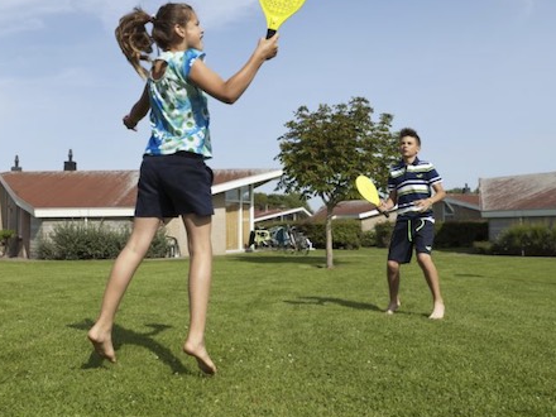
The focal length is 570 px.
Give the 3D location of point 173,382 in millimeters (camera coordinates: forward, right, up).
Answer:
(3053, -562, -936)

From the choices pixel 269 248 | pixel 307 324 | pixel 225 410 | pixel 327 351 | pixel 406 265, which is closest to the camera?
pixel 225 410

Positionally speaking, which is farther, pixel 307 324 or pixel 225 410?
pixel 307 324

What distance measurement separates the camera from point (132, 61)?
3.46 m

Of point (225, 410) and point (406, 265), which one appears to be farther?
point (406, 265)

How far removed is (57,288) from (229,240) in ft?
60.4

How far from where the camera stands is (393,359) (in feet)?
12.0

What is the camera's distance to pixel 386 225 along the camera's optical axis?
37.1 metres

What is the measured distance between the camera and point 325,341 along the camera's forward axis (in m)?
4.22

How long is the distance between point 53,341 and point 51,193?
2376 centimetres

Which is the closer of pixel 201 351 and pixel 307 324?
pixel 201 351

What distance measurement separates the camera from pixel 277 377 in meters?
3.19

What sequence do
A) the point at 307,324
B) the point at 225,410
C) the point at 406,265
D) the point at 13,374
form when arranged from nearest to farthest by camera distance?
the point at 225,410 < the point at 13,374 < the point at 307,324 < the point at 406,265

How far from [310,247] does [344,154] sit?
496 inches

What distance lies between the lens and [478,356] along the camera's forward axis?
149 inches

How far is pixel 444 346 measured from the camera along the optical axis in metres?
4.07

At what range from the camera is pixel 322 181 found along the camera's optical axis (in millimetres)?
15587

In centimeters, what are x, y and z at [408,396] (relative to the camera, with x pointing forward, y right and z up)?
(290, 66, -95)

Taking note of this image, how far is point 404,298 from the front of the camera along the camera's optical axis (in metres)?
7.40

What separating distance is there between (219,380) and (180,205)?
3.29 feet

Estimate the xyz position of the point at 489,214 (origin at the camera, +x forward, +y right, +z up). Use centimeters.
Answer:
(3138, 1157, -30)

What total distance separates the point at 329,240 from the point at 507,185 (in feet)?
77.2

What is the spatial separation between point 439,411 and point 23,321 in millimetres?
3625
